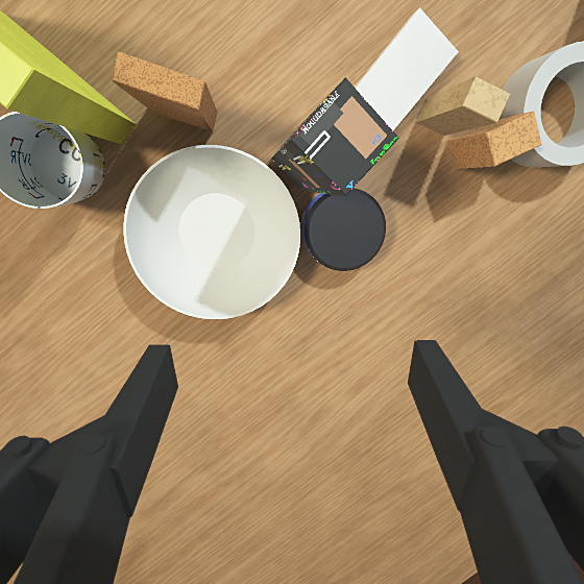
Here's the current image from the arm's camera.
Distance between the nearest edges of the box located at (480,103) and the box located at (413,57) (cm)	0.9
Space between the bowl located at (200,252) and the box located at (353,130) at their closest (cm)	1.0
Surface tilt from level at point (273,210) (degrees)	43
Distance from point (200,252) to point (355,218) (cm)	16.5
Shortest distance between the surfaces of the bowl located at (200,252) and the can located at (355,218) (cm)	1.2
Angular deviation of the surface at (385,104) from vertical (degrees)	90
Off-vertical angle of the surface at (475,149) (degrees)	0
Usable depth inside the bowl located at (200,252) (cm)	4.2
